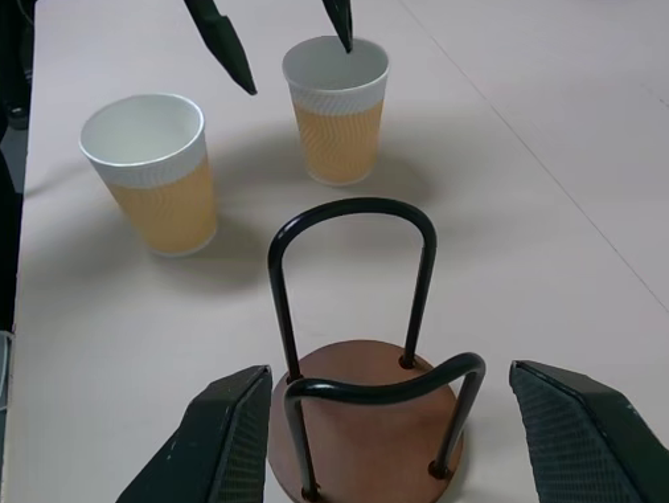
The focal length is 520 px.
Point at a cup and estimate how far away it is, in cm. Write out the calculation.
Pixel: (144, 146)
Edge pixels: (121, 100), (212, 235)
Size in the image = √((212 − 121)² + (235 − 100)²) = 163 px
Real size ≈ 10.1 cm
Depth = focal length × real size ÷ size in the image = 520 × 10.1 ÷ 163 = 32.2 cm
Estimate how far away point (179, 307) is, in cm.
33.3
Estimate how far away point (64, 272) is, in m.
0.35
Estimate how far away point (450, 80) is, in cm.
48.4
